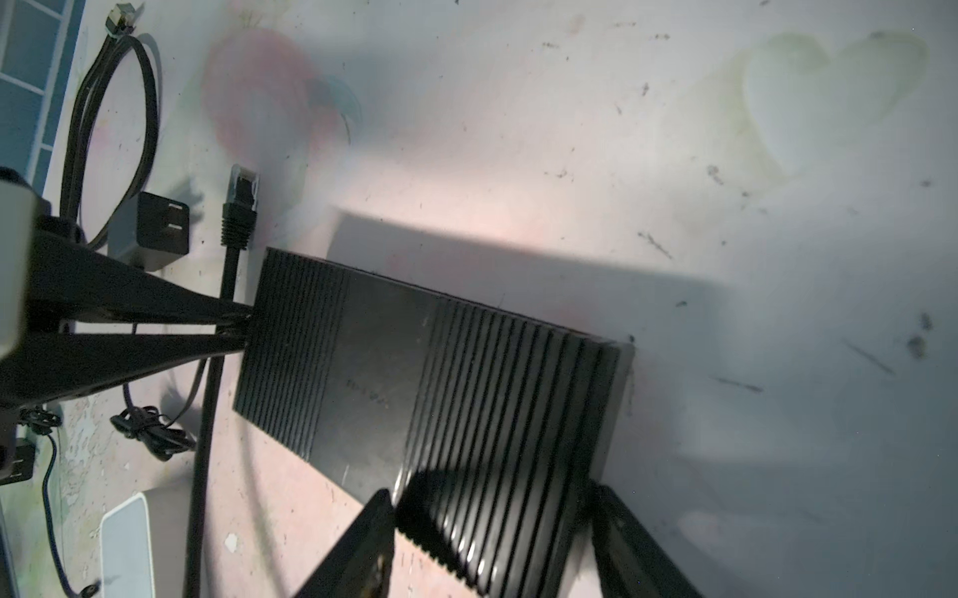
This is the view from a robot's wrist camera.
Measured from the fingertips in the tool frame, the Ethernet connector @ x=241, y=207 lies 13.2 centimeters left, 5.3 centimeters up and 12.8 centimeters forward.
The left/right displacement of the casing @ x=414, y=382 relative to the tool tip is 2.0 centimeters left.
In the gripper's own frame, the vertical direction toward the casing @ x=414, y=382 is up.
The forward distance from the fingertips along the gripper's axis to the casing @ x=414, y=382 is 1.9 centimeters.
